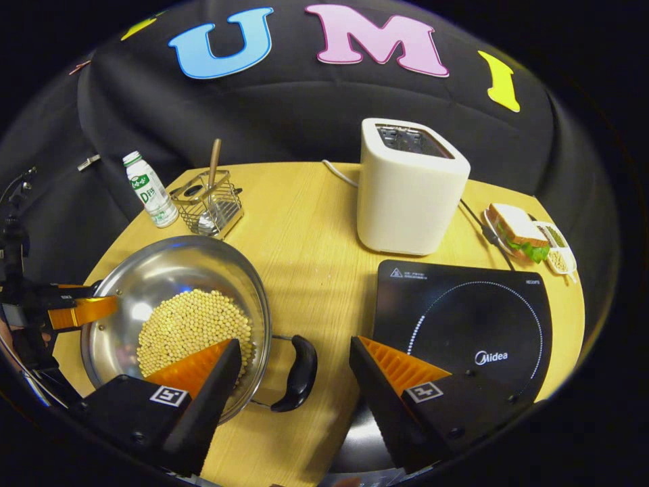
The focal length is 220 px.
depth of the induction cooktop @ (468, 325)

~177 mm

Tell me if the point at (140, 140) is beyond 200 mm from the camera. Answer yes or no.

yes

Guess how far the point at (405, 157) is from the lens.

~201 mm

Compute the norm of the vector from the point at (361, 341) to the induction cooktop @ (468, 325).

~134 mm

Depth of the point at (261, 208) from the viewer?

~409 mm

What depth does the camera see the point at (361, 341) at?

~138 mm

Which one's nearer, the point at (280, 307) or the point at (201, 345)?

the point at (201, 345)

